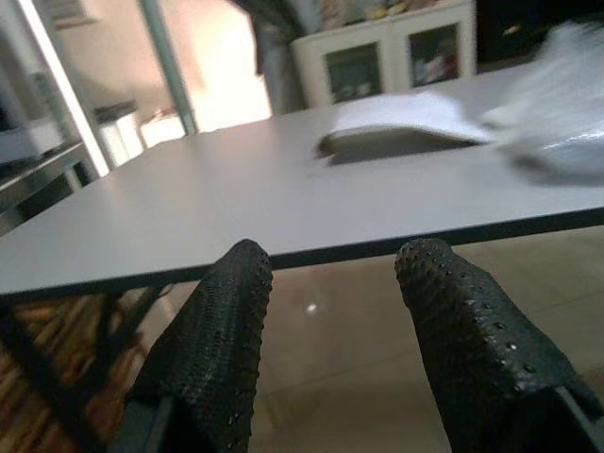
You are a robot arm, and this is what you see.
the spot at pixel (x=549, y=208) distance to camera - 29 cm.
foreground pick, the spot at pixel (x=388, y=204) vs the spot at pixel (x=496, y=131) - The spot at pixel (x=388, y=204).
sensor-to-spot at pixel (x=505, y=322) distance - 6 cm.
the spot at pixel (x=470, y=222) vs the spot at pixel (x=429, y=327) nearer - The spot at pixel (x=429, y=327).
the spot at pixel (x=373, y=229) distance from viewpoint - 32 cm.
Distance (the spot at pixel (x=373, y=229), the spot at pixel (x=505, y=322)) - 26 cm.
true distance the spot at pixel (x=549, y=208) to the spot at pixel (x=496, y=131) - 20 cm.
